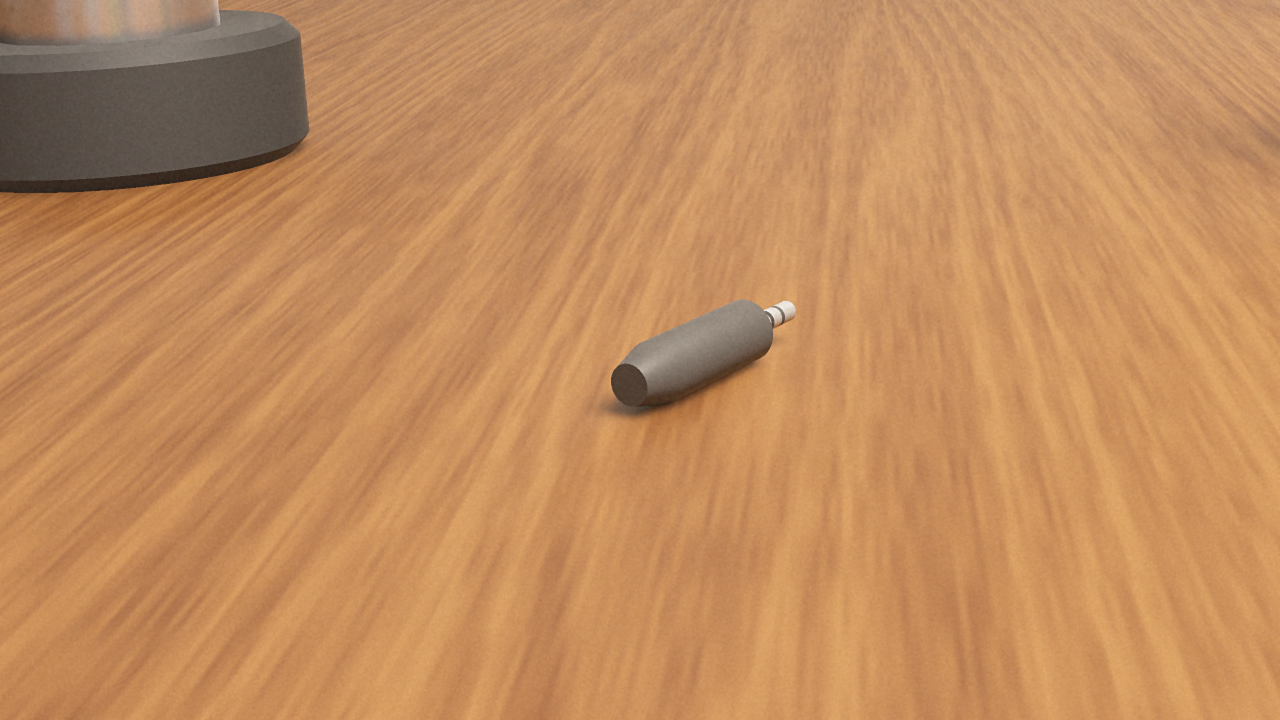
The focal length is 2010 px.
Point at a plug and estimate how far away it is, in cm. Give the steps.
Position in the image: (697, 353)
Opposite edges: (689, 321), (718, 378)
Apparent size = sqrt((718 - 689)^2 + (378 - 321)^2) = 64 px
Real size: about 1.0 cm
Distance = focal length * real size / apparent size = 2010 * 1.0 / 64 = 31.4 cm
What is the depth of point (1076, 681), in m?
0.212
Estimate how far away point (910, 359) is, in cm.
33.0
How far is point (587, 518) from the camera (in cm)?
26.6
